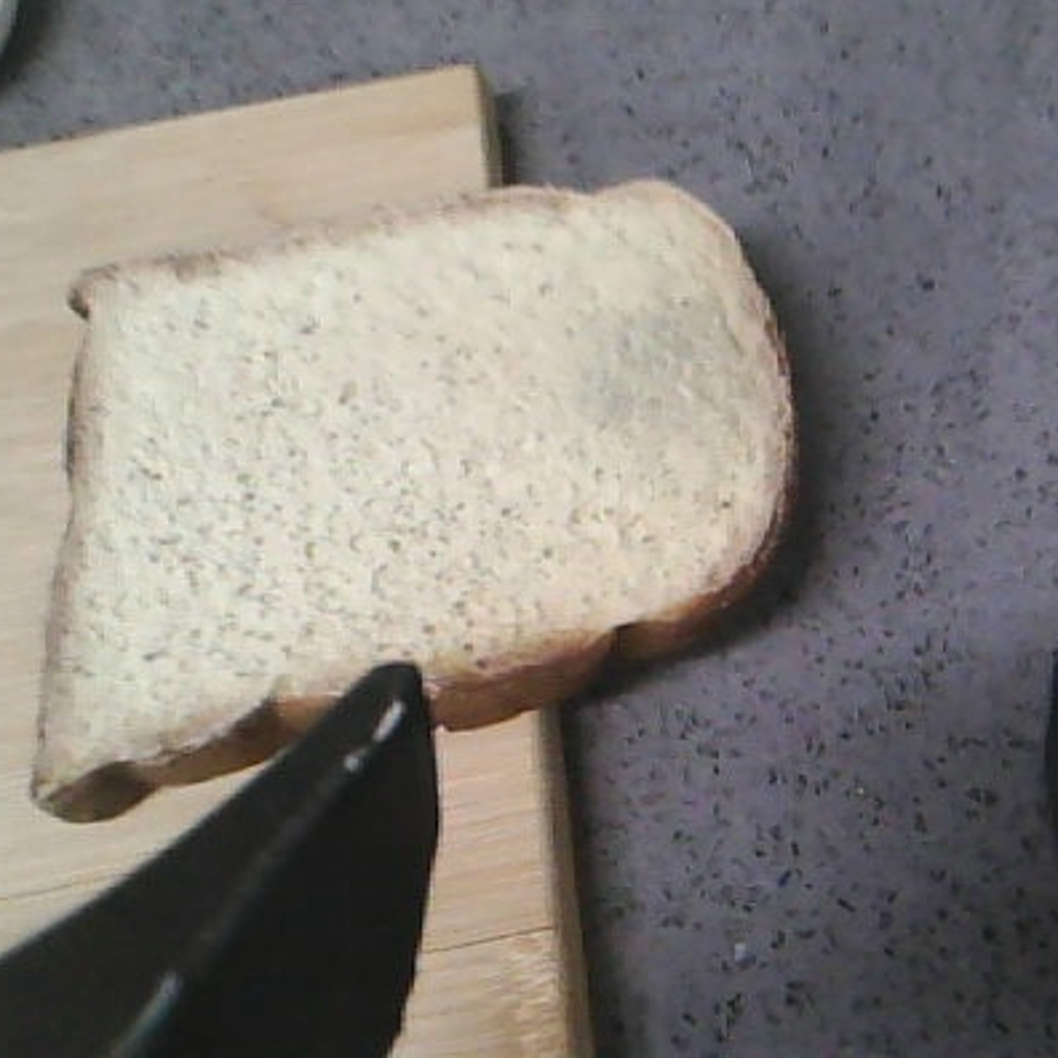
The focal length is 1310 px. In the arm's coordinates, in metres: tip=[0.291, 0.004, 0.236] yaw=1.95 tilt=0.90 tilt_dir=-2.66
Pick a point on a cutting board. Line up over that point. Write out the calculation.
Cutting board: pixel (41, 311)
Where the gripper would land: (860, 953)
Error right in the image: about -0.174 m
Error up in the image: about 0.136 m
Image right, in the arm's axes = (cos(yaw), sin(yaw)) = (cos(1.95), sin(1.95)) = (-0.370, 0.929)
Image up, in the arm's axes = (-sin(yaw), cos(yaw)) = (-0.929, -0.370)
Move = error right * image right + error up * image up = -0.174 * (-0.370, 0.929) + 0.136 * (-0.929, -0.370) = (-0.062, -0.212) m
Goal = tip + move = (0.291, 0.004) + (-0.062, -0.212) = (0.229, -0.208) m
Distance to move = sqrt((-0.062)^2 + (-0.212)^2) = 0.221 m
Lined up to begin with (within 0.02 m)? 0.221 >= 0.02, so no
